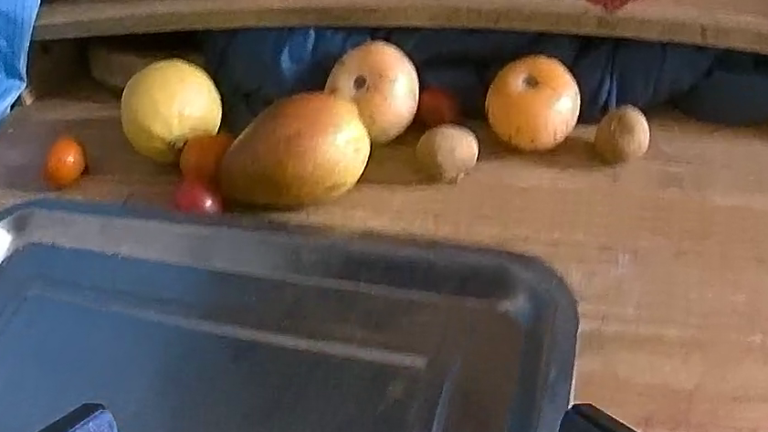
If the wrist camera were rolled a full turn about its viewing axis before the shot, which side of the red tomato at pixel x=198, y=194 would the pale apple appear on, right or left?
right

Turn the image upside down: which of the yellow lemon or the red tomato at pixel x=198, y=194 would now appear lower?
the yellow lemon

Which one, the brown pear or the yellow lemon, is not the leftmost of the two?
the brown pear

If a spotlight sweeping sideways lit the pale apple first and then the yellow lemon, which way was it moving, right or left?
left

For a grab at the centre of this view, which way should the robot correct to get the red tomato at pixel x=198, y=194, right or left?
left

